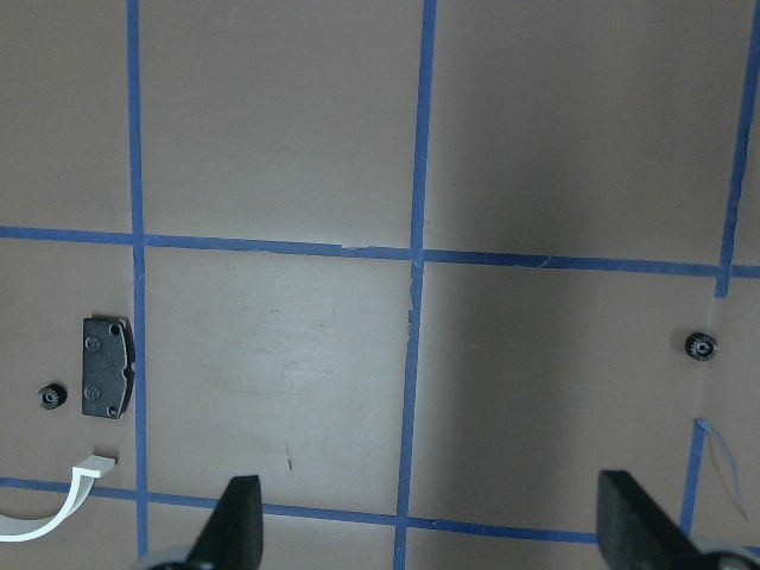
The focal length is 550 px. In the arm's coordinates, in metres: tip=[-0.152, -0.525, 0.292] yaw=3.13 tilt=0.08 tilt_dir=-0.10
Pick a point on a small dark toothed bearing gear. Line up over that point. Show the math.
Small dark toothed bearing gear: pixel (701, 344)
Spot straight below the gripper: (430, 316)
Offset right in the image ≈ 0.215 m
Offset up in the image ≈ -0.023 m
Image right, in the arm's axes = (cos(yaw), sin(yaw)) = (cos(3.13), sin(3.13)) = (-1.000, 0.012)
Image up, in the arm's axes = (-sin(yaw), cos(yaw)) = (-0.012, -1.000)
Move = offset right × image right + offset up × image up = 0.215 × (-1.000, 0.012) + (-0.023) × (-0.012, -1.000) = (-0.215, 0.026) m
Goal = tip + move = (-0.152, -0.525) + (-0.215, 0.026) = (-0.367, -0.499) m
Distance to move = √((-0.215)² + 0.026²) = 0.217 m
Lined up before the move (within 0.02 m)? 0.217 ≥ 0.02, so no
